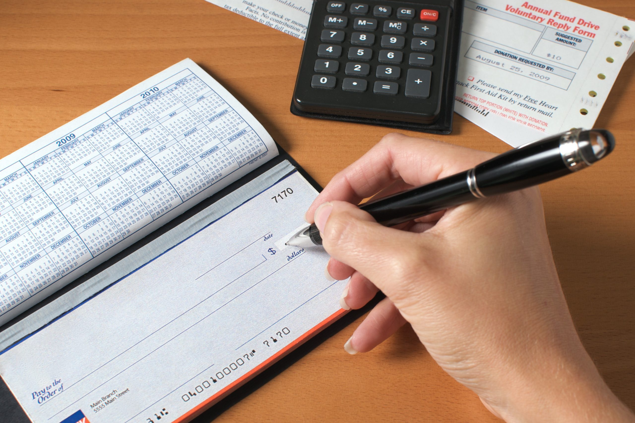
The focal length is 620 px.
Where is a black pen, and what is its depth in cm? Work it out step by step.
Position in the image: (487, 180)
Edges: (286, 243), (614, 139)
Apparent size = √((614 − 286)² + (243 − 139)²) = 344 px
Physical size ≈ 12.8 cm
Depth = focal length × physical size ÷ apparent size = 620 × 12.8 ÷ 344 = 23.1 cm
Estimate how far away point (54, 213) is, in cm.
32.1
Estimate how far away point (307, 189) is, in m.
0.341
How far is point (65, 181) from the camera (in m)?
0.330
